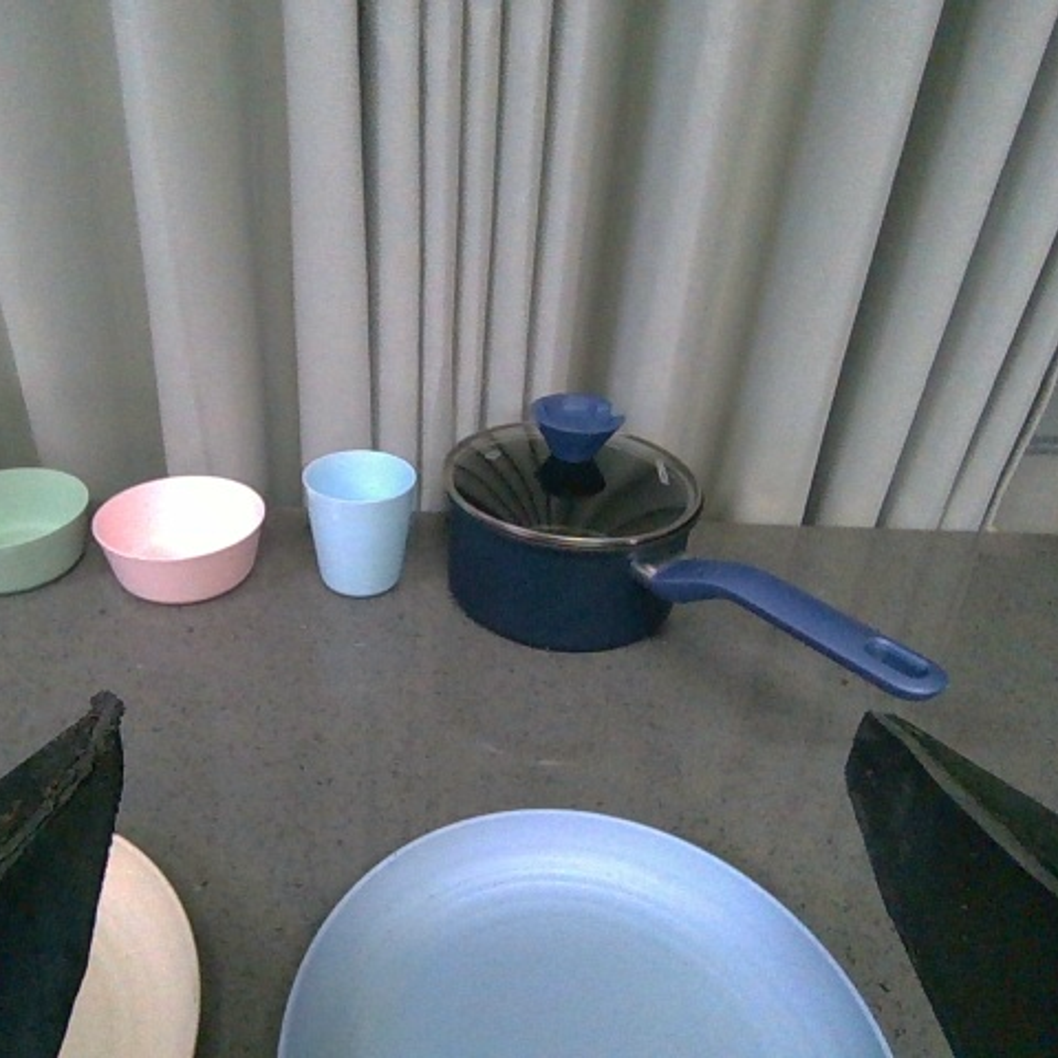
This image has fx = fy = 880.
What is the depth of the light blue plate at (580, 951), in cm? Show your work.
Actual size: about 20.1 cm
Edge pixels: (318, 933), (812, 933)
Size in pixels = 812 - 318 = 494 px
Distance from the camera = focal length * actual size / size in pixels = 880 * 20.1 / 494 = 35.8 cm
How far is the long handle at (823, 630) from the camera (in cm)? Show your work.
Actual size: about 16.0 cm
Edge pixels: (660, 562), (947, 682)
Size in pixels = sqrt((947 - 660)^2 + (682 - 562)^2) = 311 px
Distance from the camera = focal length * actual size / size in pixels = 880 * 16.0 / 311 = 45.3 cm
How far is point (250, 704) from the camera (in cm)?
50.6
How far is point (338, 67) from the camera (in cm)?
51.7
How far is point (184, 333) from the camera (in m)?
0.62
